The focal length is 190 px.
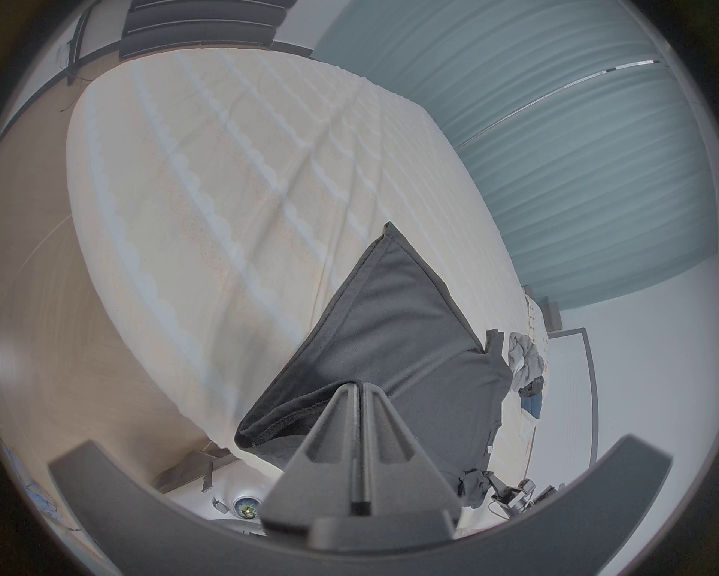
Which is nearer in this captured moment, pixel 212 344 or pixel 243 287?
pixel 212 344

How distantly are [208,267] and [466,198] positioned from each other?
852 mm

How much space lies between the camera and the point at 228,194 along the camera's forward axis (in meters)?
0.151

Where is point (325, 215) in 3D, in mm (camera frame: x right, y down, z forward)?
(-39, -83, 216)

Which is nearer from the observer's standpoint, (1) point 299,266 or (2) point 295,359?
(2) point 295,359

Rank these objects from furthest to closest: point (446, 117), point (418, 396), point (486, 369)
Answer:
point (446, 117) > point (486, 369) > point (418, 396)

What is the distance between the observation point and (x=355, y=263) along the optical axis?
229 mm

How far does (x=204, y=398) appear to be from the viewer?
111mm

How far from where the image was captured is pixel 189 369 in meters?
0.109

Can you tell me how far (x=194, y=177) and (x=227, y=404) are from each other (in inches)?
7.86

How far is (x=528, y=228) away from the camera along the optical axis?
116.8 cm

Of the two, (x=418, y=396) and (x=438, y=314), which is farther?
(x=438, y=314)

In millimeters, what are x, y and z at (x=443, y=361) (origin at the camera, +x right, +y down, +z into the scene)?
(135, 118, 284)

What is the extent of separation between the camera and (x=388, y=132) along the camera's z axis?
0.398 metres

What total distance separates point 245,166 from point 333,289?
16.3 cm

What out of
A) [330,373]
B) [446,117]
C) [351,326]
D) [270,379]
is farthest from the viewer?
[446,117]

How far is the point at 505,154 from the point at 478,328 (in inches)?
53.45

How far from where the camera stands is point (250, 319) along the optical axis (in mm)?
145

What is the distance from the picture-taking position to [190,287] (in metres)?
0.121

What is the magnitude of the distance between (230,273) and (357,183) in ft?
0.710

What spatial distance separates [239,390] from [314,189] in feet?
0.723

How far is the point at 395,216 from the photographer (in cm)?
30.6

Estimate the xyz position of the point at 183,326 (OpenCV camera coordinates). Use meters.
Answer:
(-0.130, 0.029, 0.113)
